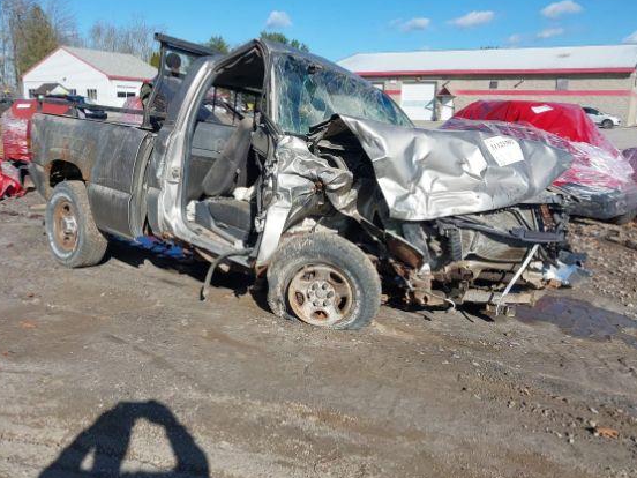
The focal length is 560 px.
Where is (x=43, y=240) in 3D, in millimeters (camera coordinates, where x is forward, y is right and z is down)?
(6906, -3424, 21)

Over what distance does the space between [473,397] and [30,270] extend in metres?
4.56

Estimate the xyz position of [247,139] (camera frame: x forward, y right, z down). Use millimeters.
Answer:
(5117, -649, -911)

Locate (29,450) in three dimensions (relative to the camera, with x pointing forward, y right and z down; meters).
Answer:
(2.78, -1.45, 1.06)

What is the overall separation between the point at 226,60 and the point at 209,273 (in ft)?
6.14

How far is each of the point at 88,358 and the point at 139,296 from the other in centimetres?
138

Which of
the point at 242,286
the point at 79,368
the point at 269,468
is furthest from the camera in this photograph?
the point at 242,286

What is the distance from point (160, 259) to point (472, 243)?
147 inches

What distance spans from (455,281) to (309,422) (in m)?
1.66

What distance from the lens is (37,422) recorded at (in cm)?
301

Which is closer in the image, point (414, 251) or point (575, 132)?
point (414, 251)

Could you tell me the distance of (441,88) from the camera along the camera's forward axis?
1638 inches

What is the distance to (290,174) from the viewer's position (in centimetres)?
418

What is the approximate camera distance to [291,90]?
4.56m

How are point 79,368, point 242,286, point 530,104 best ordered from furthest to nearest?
point 530,104 > point 242,286 > point 79,368

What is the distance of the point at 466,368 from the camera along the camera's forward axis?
397 cm

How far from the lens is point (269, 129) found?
4335 mm

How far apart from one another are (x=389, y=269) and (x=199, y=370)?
1.63m

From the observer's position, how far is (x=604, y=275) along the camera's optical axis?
671 cm

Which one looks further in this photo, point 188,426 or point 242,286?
point 242,286

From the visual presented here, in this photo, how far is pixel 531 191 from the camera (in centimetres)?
427

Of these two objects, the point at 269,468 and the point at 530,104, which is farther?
the point at 530,104

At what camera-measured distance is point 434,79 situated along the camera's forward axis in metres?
42.0
